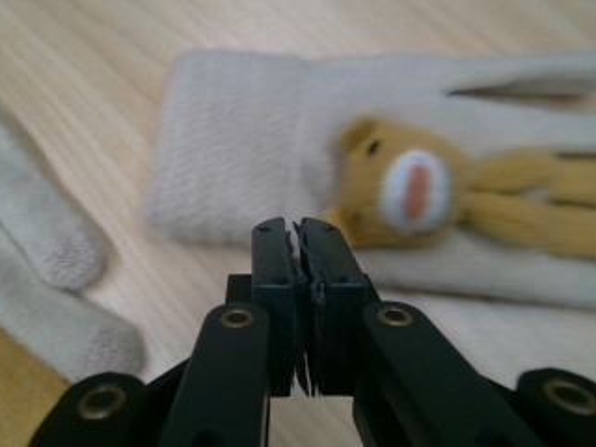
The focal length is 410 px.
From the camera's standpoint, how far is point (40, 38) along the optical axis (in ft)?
0.550

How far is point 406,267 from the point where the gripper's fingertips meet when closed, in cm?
5.1

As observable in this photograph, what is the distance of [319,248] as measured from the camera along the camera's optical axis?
8.8 centimetres

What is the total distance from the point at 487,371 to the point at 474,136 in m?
0.085

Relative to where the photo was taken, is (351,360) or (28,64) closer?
(351,360)

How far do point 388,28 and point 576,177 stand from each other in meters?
0.093

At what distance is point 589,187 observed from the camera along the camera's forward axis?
0.479 ft

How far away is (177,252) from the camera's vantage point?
14.6cm

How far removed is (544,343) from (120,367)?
14.3 centimetres

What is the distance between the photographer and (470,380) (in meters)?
0.056

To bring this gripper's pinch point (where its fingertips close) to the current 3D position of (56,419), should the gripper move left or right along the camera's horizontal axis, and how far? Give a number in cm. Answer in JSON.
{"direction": "left", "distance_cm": 2.8}

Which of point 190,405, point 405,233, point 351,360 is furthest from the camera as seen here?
point 405,233

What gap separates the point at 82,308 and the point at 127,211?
0.039 m

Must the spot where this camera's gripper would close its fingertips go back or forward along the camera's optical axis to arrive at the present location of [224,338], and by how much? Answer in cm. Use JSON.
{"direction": "back", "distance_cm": 5.0}

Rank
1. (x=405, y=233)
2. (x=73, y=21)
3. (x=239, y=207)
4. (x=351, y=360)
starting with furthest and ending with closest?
(x=73, y=21), (x=239, y=207), (x=405, y=233), (x=351, y=360)

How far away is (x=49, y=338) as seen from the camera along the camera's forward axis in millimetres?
122

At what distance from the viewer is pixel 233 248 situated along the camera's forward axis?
0.148 metres

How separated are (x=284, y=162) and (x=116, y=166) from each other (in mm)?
66

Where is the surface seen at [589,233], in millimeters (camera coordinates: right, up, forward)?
(97, -3, 145)

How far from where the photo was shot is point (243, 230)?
0.487ft

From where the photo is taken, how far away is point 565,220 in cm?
14.5

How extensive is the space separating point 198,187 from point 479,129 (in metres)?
0.110

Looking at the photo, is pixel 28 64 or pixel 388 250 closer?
pixel 388 250

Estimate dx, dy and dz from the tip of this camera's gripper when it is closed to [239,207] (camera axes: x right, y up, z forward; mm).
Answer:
(-20, 12, 37)

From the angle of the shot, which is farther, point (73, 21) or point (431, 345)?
point (73, 21)

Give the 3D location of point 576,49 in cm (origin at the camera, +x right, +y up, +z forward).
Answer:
(11.4, 7.2, 17.8)

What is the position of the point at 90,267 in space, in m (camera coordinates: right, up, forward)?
(-0.073, -0.015, 0.135)
